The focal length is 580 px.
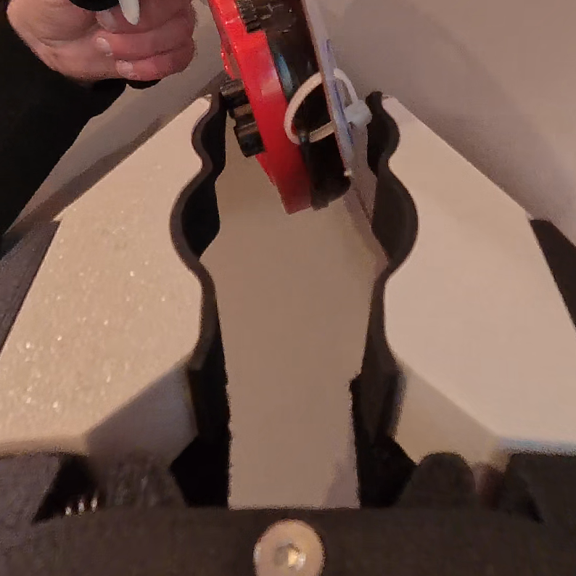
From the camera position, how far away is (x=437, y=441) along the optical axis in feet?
0.246

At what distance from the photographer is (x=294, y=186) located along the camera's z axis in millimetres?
140

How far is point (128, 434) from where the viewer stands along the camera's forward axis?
0.231 ft

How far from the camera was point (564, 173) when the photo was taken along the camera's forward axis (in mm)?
181

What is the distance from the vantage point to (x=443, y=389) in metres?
0.072

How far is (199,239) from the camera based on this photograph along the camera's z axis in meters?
0.104

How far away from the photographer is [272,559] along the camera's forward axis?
0.057 meters

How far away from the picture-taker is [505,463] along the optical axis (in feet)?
0.224

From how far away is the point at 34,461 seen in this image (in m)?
0.066
